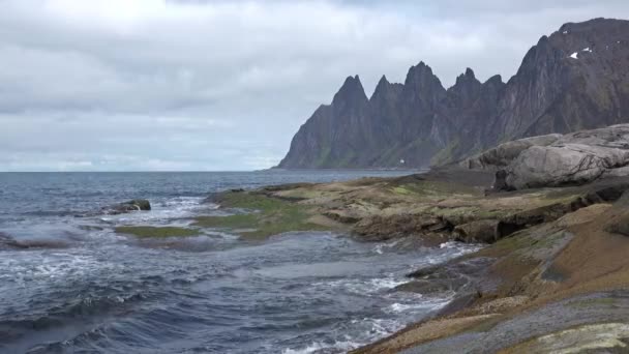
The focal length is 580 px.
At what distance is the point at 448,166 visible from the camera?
74500mm

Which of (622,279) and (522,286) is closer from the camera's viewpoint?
(622,279)

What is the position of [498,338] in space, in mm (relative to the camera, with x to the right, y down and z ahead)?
(2723, 2401, 8570)

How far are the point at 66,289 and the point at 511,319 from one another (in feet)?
59.0

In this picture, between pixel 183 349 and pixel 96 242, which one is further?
pixel 96 242

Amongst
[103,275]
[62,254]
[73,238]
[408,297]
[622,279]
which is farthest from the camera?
[73,238]

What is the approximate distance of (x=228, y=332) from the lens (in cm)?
1684

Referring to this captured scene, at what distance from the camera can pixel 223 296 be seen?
841 inches

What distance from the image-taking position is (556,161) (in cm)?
3925

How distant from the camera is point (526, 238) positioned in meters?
21.7

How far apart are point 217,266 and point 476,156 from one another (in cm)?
4668

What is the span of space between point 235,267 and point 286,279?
13.6 feet

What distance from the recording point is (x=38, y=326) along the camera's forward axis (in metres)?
17.7

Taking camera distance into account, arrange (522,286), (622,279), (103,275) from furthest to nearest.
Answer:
(103,275) > (522,286) > (622,279)

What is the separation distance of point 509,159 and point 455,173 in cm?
560

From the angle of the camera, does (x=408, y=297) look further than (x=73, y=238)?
No

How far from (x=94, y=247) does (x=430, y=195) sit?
28763 mm

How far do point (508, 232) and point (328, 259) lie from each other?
29.5ft

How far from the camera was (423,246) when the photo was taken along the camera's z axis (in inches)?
1183

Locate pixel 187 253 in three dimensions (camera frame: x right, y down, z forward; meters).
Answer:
(-7.18, 4.31, 32.75)

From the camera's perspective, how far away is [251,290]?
22.2 m

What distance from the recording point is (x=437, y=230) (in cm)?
3238

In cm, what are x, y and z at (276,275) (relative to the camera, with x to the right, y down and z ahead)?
(-163, 426, 2494)
